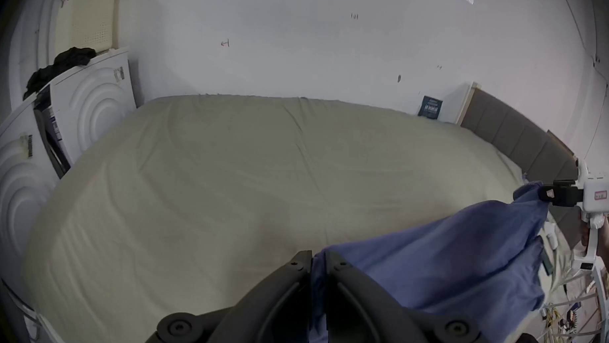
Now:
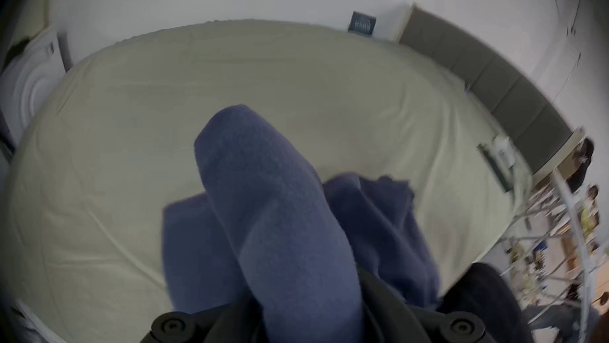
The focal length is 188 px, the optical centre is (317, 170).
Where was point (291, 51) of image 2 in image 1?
[400, 161]
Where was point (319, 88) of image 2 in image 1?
[437, 211]
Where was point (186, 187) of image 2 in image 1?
hidden
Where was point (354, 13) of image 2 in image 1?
[425, 97]
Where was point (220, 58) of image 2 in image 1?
[346, 166]
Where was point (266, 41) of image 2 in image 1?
[373, 143]
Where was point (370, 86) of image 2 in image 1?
[465, 201]
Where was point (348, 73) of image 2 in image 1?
[448, 187]
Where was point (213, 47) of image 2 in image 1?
[330, 146]
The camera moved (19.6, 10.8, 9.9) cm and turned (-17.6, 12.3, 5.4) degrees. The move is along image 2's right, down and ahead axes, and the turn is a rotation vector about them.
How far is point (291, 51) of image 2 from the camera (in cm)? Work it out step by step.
Same point in image 1: (400, 161)
Lens distortion: too large to triangulate
Estimated depth ≈ 44.6 cm
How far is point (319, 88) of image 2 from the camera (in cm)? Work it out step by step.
Same point in image 1: (437, 211)
Lens distortion: too large to triangulate
Estimated depth ≈ 35.2 cm
